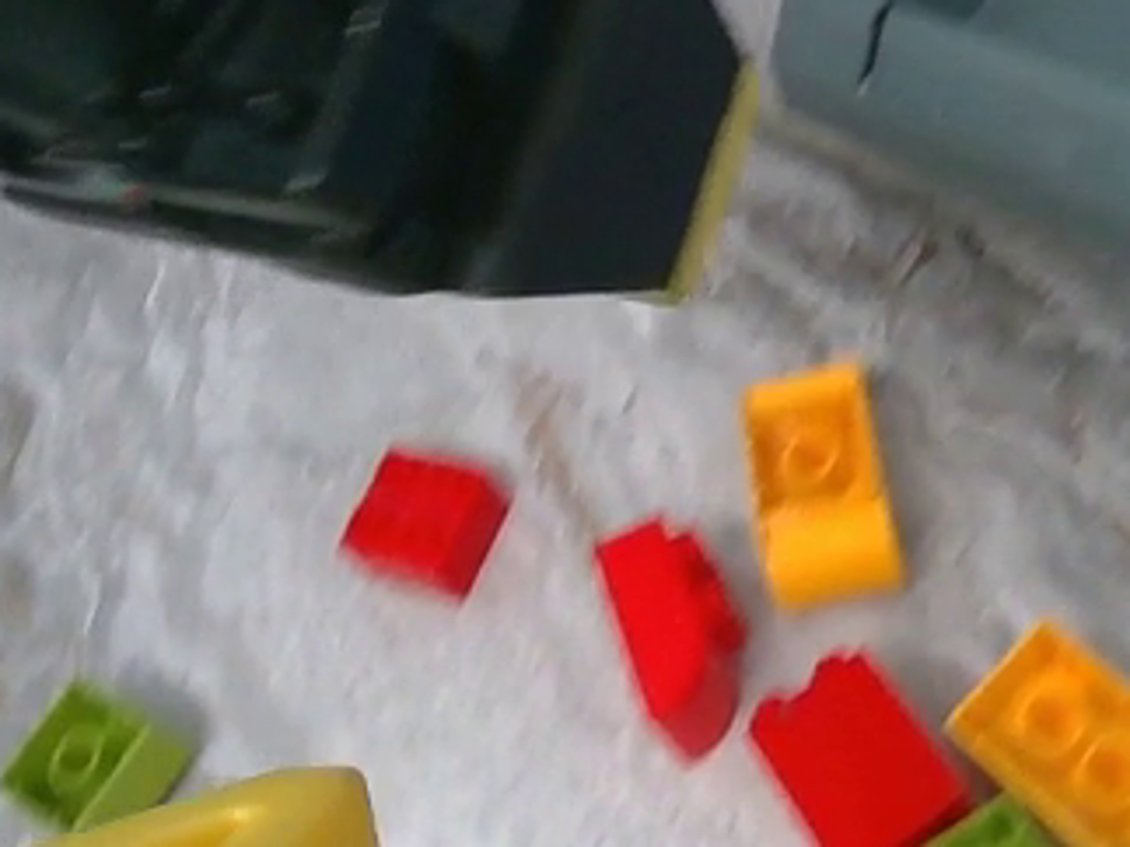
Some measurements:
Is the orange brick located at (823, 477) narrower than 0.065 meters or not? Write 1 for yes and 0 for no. 1
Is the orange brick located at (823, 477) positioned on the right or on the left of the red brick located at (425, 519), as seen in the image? Right
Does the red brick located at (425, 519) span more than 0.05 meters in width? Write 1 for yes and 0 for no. 0
